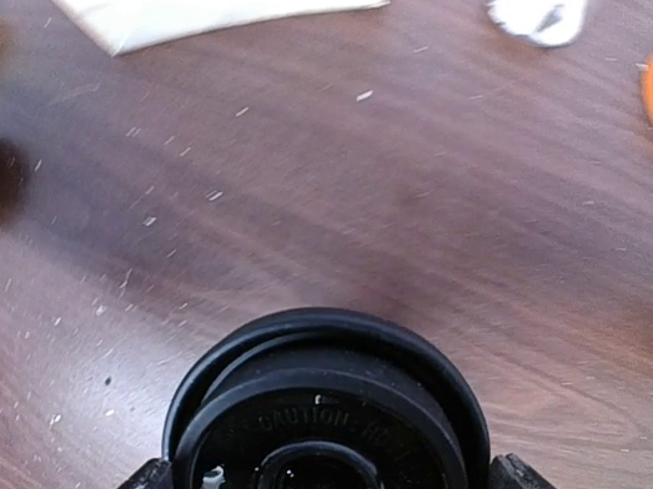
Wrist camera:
Which is closest to the camera between the spot at pixel 171,379 and the spot at pixel 254,389?
A) the spot at pixel 171,379
B) the spot at pixel 254,389
=> B
Compute the depth of the spot at pixel 166,391 in camera coordinates.
A) 24.2 centimetres
B) 52.2 centimetres
=> A
What is the depth value of the spot at pixel 626,429?
A) 21.2 centimetres
B) 44.4 centimetres
=> A
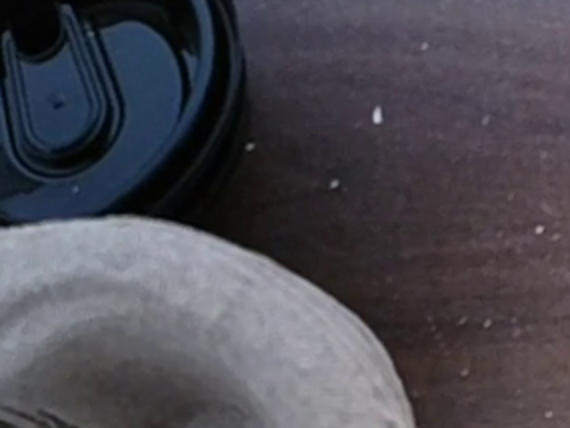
Which is closest to the camera between the spot at pixel 135,365 and the spot at pixel 473,323?
A) the spot at pixel 135,365
B) the spot at pixel 473,323
=> A
Compute the depth of the spot at pixel 93,183 in camera coordinates.
A) 3.0 centimetres
B) 6.6 centimetres
C) 1.4 centimetres
D) 14.6 centimetres
=> D
What is the depth value of the spot at pixel 299,161?
A) 33.7 centimetres
B) 17.6 centimetres
=> B
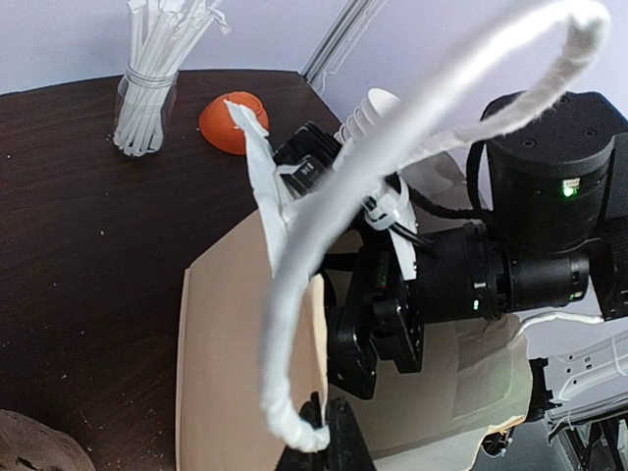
Which is closest to the camera between the spot at pixel 528,179 and the spot at pixel 37,201?
A) the spot at pixel 528,179
B) the spot at pixel 37,201
=> A
Compute the depth of the spot at pixel 524,425 in camera coordinates.
A) 86.3 centimetres
B) 49.9 centimetres
=> B
What is the depth value of the spot at pixel 433,311?
A) 59.5 centimetres
B) 17.4 centimetres
C) 110.2 centimetres
D) 32.1 centimetres
=> B
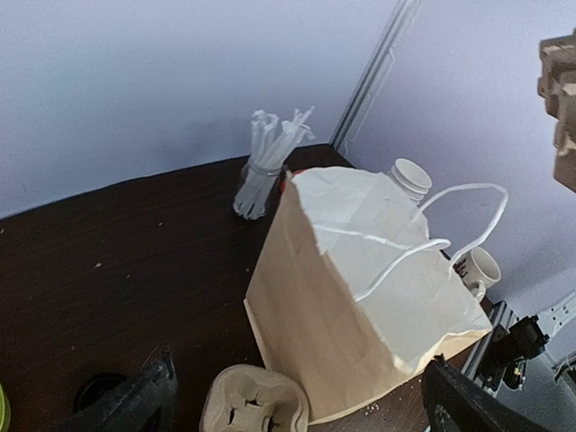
Which is closest to the camera between the spot at pixel 537,254 and the spot at pixel 373,227?
A) the spot at pixel 373,227
B) the spot at pixel 537,254
=> A
Compute the depth of the spot at pixel 135,17 in camera coordinates.
A) 155.0 centimetres
B) 34.9 centimetres
C) 73.6 centimetres
=> B
What is the depth value of the spot at pixel 257,13?
A) 29.2 centimetres
B) 48.3 centimetres
=> B
